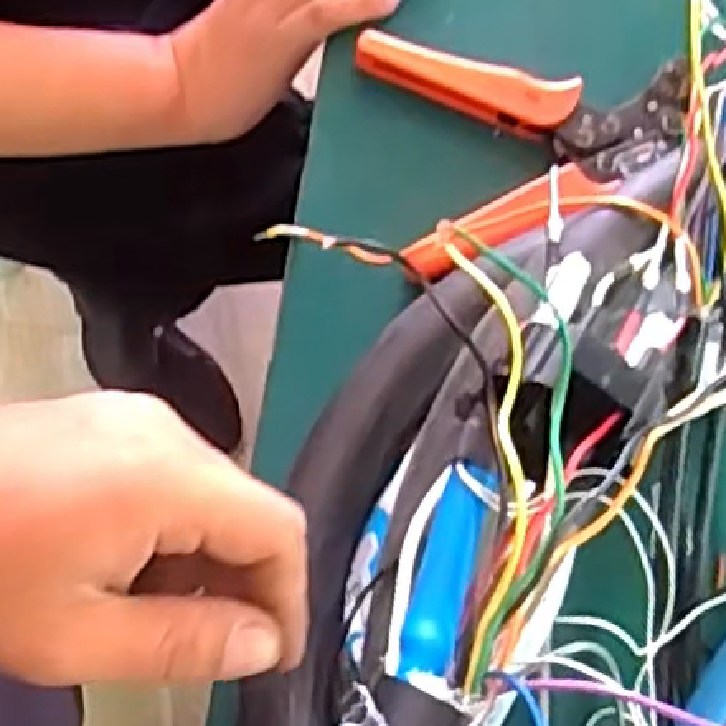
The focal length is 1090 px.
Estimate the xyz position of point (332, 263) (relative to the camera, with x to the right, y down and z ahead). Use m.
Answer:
(-0.015, -0.046, 0.515)

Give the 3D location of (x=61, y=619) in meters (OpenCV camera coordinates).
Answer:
(-0.073, 0.063, 0.259)

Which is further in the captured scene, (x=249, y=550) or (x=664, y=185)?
(x=664, y=185)

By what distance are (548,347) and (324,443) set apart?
0.144 m

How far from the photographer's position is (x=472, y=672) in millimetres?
324

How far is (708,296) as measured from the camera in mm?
452

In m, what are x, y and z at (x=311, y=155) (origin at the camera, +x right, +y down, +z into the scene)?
(-0.028, -0.107, 0.574)

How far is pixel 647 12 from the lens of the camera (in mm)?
583

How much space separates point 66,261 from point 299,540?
0.507 meters

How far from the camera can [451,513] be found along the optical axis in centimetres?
35.6

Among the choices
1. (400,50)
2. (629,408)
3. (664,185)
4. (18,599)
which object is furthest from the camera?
(400,50)

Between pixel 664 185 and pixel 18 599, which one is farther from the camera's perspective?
pixel 664 185

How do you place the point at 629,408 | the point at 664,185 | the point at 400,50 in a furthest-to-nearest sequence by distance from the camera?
the point at 400,50, the point at 664,185, the point at 629,408

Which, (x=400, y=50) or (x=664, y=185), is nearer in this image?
(x=664, y=185)

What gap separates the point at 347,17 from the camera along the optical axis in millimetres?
567

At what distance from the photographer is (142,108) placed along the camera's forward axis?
0.600 m

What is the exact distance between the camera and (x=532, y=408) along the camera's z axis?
0.357 metres

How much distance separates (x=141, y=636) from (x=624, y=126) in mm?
391

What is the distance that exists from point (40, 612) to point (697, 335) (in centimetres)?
30.3

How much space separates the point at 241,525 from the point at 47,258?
0.501m

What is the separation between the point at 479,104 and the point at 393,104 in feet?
0.143

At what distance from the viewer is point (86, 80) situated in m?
0.592

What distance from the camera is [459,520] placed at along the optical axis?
35.4 centimetres
